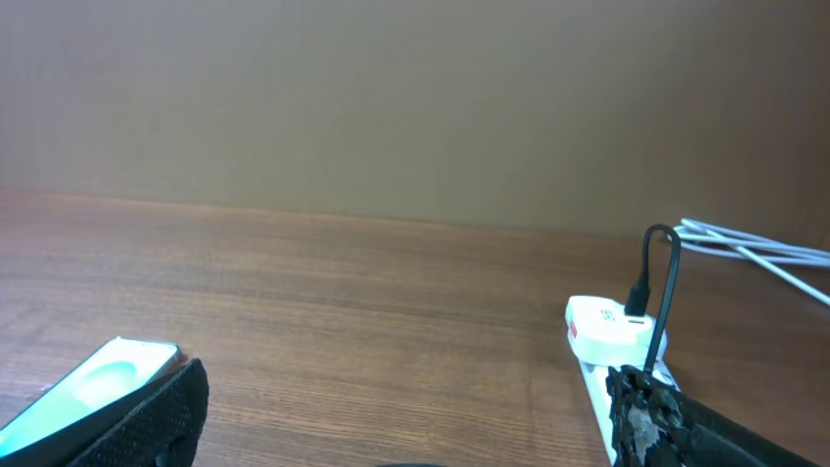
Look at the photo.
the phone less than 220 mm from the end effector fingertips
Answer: Nope
